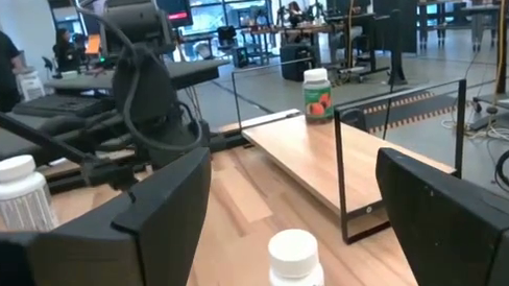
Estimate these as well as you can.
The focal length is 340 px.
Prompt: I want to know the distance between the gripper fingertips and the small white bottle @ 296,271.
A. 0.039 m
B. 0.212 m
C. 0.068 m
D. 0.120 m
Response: B

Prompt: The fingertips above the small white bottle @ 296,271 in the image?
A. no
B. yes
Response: B

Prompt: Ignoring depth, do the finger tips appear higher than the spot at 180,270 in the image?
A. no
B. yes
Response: B

